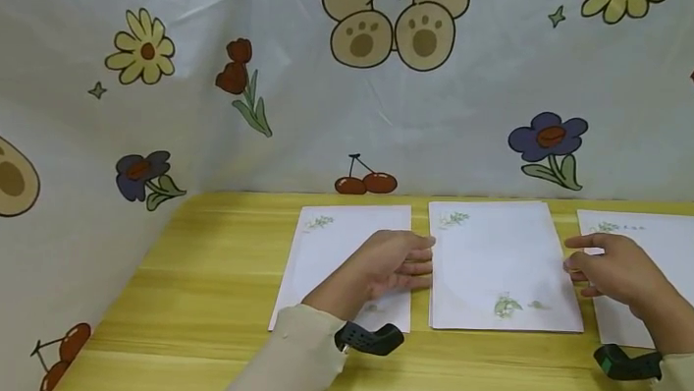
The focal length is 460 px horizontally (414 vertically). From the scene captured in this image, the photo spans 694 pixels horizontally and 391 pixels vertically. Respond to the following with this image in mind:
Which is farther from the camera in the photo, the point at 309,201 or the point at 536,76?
the point at 309,201

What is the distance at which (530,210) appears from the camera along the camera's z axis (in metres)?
0.655

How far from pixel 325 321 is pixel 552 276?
29.8 cm

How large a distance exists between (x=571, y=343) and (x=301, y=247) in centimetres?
37.2

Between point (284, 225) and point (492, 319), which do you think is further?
point (284, 225)

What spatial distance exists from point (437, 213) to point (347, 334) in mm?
302

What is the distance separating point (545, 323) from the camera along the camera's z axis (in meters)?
0.496

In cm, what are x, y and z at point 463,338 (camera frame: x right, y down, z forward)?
(13.2, 18.0, 50.0)

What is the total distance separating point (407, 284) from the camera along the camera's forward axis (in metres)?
0.553

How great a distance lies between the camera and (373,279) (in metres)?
0.486

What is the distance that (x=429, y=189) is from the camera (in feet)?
2.320

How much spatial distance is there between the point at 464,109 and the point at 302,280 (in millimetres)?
324

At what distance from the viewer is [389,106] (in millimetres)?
624

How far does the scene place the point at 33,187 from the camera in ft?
1.527

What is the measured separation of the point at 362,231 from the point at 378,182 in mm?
95

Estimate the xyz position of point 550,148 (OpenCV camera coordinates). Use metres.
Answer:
(0.274, -0.070, 0.609)

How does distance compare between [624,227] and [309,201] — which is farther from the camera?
[309,201]

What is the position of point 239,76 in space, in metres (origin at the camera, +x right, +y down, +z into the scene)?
(-0.144, -0.178, 0.666)

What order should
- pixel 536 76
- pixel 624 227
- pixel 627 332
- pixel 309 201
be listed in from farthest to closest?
pixel 309 201
pixel 624 227
pixel 536 76
pixel 627 332

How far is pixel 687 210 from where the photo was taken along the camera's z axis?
61.6cm

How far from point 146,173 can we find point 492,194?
0.494 metres

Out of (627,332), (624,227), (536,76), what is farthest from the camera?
(624,227)

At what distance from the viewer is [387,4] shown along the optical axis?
55.3cm
